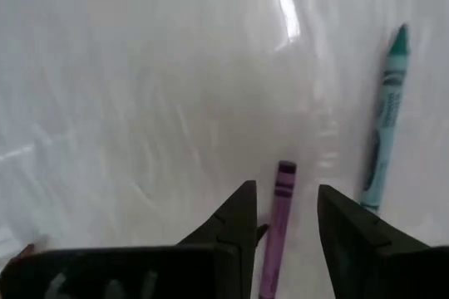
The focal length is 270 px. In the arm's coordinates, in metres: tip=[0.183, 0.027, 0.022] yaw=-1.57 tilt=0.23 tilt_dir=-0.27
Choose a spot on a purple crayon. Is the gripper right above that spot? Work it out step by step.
Purple crayon: pixel (277, 219)
Going straight down, the gripper lands at: (285, 187)
Error right in the image ≈ -0.003 m
Error up in the image ≈ -0.016 m
Image right, in the arm's axes = (cos(yaw), sin(yaw)) = (cos(-1.57), sin(-1.57)) = (0.001, -1.000)
Image up, in the arm's axes = (-sin(yaw), cos(yaw)) = (1.000, 0.001)
Move = error right × image right + error up × image up = -0.003 × (0.001, -1.000) + (-0.016) × (1.000, 0.001) = (-0.016, 0.003) m
New position = tip + move = (0.183, 0.027) + (-0.016, 0.003) = (0.167, 0.030) m
Length of the move = √((-0.016)² + 0.003²) = 0.016 m
Lined up (within 0.02 m)? 0.016 < 0.02, so yes
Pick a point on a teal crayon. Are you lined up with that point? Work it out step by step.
Teal crayon: pixel (384, 124)
Going straight down, the gripper lands at: (285, 187)
Error right in the image ≈ 0.045 m
Error up in the image ≈ 0.028 m
Image right, in the arm's axes = (cos(yaw), sin(yaw)) = (cos(-1.57), sin(-1.57)) = (0.001, -1.000)
Image up, in the arm's axes = (-sin(yaw), cos(yaw)) = (1.000, 0.001)
Move = error right × image right + error up × image up = 0.045 × (0.001, -1.000) + 0.028 × (1.000, 0.001) = (0.028, -0.045) m
New position = tip + move = (0.183, 0.027) + (0.028, -0.045) = (0.211, -0.018) m
Length of the move = √(0.028² + (-0.045)²) = 0.053 m
Lined up (within 0.02 m)? 0.053 ≥ 0.02, so no
